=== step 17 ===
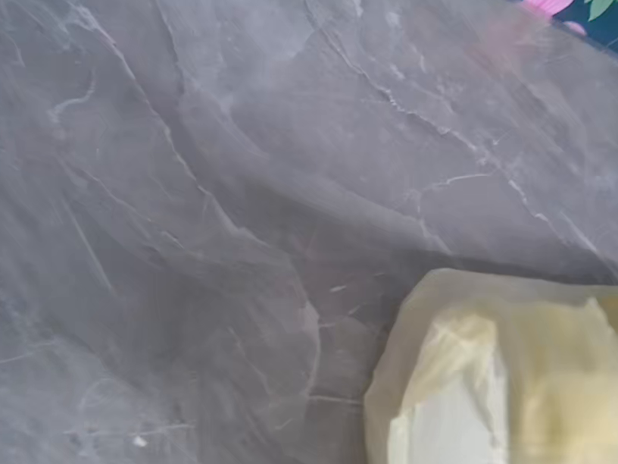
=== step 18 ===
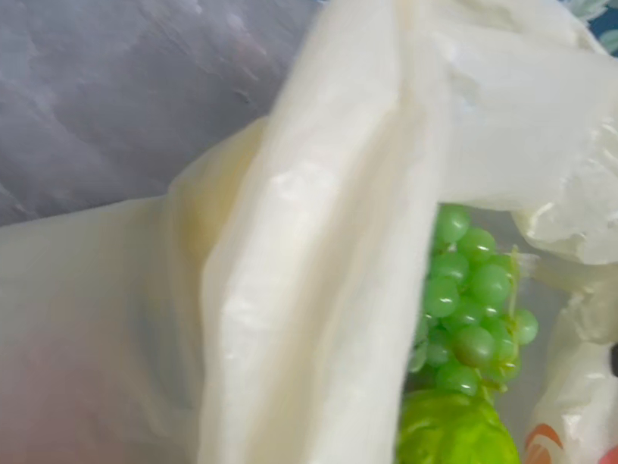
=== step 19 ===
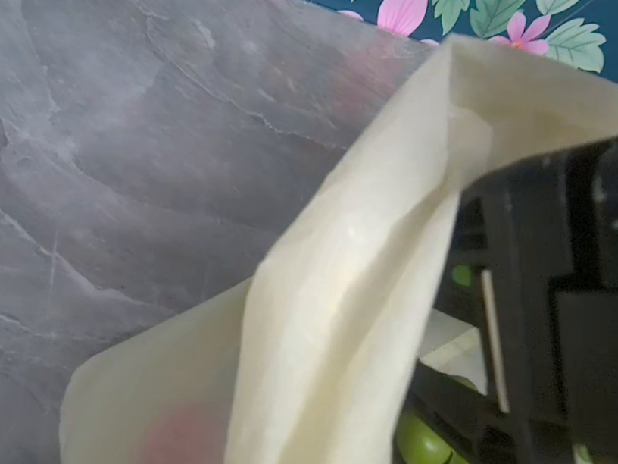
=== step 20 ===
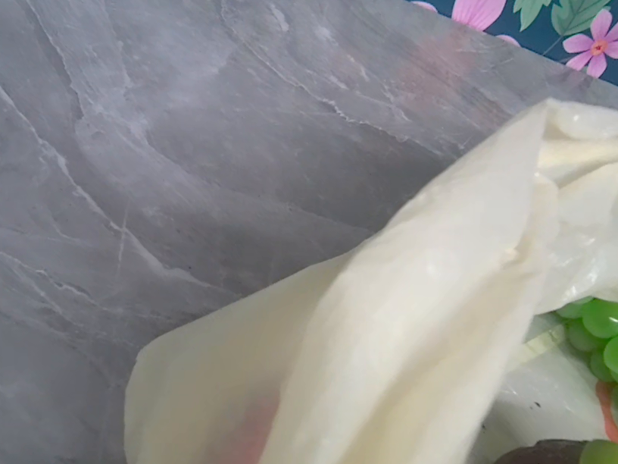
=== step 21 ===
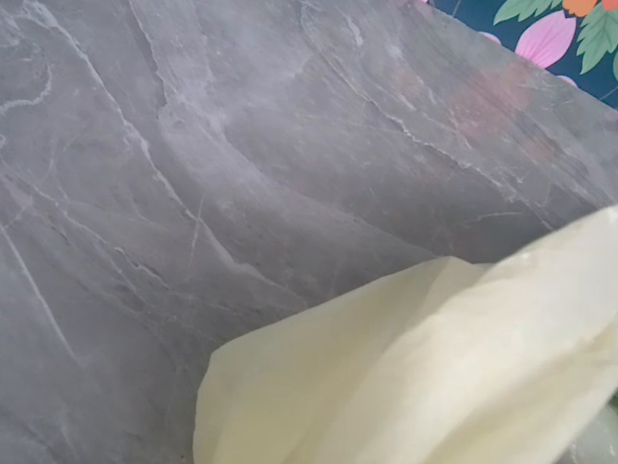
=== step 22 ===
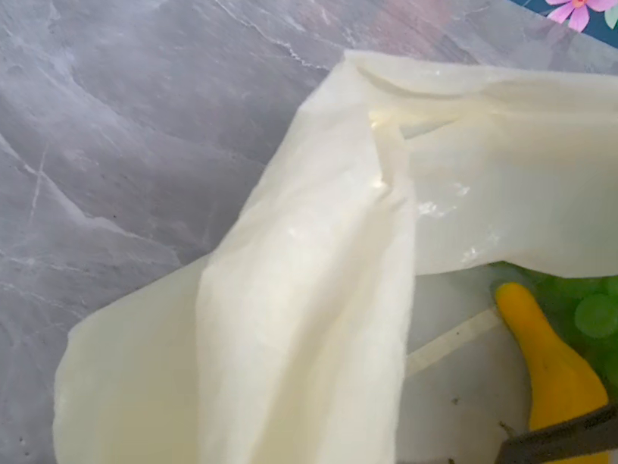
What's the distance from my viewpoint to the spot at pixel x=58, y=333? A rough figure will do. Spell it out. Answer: seventeen centimetres
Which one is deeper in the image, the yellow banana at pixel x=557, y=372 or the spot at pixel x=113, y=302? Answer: the yellow banana at pixel x=557, y=372
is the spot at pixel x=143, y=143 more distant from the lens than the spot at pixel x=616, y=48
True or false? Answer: false
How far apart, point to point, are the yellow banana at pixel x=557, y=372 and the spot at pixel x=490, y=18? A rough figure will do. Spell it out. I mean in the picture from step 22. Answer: twenty-eight centimetres
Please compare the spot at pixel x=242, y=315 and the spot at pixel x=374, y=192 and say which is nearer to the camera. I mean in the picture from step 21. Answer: the spot at pixel x=242, y=315
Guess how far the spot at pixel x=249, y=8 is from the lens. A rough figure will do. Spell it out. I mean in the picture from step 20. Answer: thirty-five centimetres
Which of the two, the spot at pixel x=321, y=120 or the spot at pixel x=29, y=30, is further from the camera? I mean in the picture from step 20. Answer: the spot at pixel x=321, y=120
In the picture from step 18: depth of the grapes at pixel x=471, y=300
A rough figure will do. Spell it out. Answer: twenty-three centimetres
